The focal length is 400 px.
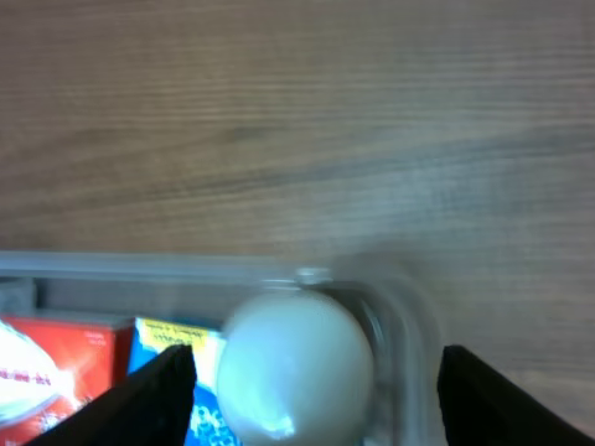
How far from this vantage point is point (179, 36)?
0.246 meters

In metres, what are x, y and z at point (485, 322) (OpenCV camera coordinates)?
(0.092, 0.049, 0.193)

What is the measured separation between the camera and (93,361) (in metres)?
0.194

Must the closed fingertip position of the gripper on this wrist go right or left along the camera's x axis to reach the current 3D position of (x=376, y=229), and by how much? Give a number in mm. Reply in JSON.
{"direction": "right", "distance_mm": 38}

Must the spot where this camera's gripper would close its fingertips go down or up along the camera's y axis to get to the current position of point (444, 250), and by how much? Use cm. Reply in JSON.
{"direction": "up", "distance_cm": 2.0}

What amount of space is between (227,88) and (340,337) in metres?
0.175

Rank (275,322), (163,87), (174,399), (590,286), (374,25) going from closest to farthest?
(174,399) < (275,322) < (590,286) < (374,25) < (163,87)

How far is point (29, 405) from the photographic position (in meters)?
0.199

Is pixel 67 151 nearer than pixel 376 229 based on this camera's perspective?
No

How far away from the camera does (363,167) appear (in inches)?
8.40

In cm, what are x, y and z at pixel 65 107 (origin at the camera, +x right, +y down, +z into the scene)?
(-14.7, -7.4, 25.8)

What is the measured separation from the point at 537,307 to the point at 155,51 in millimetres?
256

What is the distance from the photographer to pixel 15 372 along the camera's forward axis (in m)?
0.202

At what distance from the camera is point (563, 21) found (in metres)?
0.199

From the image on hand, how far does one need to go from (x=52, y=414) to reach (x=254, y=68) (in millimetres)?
207

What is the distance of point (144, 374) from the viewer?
0.077 meters

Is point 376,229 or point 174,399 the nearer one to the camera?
point 174,399

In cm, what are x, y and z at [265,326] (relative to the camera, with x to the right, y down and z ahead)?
(-0.8, 2.8, 10.9)

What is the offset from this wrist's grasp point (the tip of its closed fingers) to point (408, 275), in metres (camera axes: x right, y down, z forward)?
(0.054, -0.008, 0.108)

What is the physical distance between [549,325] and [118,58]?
0.285 m

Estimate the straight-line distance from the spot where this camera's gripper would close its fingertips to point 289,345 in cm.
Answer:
1.1

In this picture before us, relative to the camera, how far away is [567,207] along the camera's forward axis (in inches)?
7.47

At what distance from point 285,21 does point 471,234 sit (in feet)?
0.518

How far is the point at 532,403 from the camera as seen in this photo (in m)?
0.064

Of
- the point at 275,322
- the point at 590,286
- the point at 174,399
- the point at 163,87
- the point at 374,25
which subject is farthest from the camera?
the point at 163,87

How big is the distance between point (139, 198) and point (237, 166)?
63 millimetres

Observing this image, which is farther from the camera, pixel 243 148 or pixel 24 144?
pixel 24 144
